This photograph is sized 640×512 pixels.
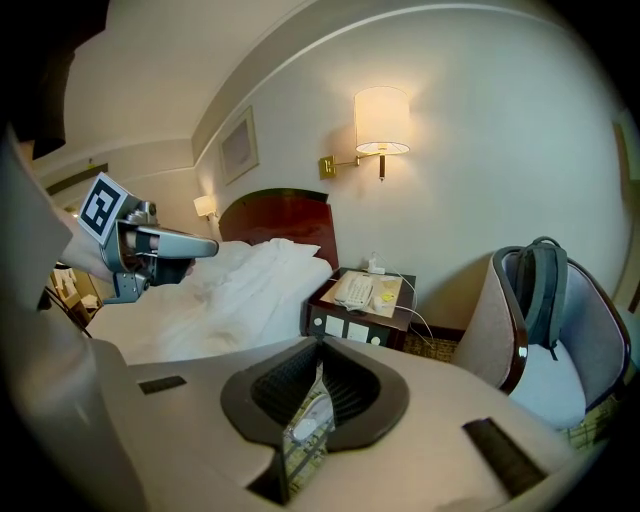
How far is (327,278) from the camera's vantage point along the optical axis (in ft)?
3.370

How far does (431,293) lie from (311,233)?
91.1cm

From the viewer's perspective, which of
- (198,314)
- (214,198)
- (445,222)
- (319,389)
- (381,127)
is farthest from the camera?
(214,198)

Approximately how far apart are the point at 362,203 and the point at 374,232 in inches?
7.38

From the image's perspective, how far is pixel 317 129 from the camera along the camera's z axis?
2.589 ft

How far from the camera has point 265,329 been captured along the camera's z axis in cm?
61.0

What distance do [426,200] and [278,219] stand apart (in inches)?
42.73

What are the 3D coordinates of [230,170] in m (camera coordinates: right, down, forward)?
(-1.028, -1.012, 1.431)

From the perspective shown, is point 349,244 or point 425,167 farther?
point 349,244

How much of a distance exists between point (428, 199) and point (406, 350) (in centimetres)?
95.4

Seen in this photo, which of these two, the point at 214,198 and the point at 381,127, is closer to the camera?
the point at 381,127

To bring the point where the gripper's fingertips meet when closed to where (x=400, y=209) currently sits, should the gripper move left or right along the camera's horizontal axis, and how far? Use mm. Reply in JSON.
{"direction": "right", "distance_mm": 439}

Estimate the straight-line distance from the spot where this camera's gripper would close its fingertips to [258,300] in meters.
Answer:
0.602

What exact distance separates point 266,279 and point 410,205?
838mm

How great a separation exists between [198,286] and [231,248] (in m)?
0.639

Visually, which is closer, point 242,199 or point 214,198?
point 242,199

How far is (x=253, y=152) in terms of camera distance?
1.147m

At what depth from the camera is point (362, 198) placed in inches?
32.74

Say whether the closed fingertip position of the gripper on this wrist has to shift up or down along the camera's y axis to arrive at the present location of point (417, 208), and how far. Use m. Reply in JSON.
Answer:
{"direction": "up", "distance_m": 0.317}

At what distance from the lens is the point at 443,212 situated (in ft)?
2.035

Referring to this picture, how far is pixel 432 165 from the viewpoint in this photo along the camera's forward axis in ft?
1.850

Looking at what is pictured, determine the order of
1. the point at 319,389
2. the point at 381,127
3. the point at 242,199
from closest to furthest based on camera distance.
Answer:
1. the point at 381,127
2. the point at 319,389
3. the point at 242,199

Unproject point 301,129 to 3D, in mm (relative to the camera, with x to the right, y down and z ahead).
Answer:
(-130, -885, 841)

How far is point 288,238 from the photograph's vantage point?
1266mm

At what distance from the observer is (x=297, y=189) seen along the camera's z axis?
103.9 centimetres

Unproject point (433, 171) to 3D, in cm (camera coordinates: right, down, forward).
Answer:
(55.0, -42.7, 57.4)

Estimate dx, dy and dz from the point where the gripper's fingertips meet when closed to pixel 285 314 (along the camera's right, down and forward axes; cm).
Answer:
(-16.6, 22.1, 60.4)
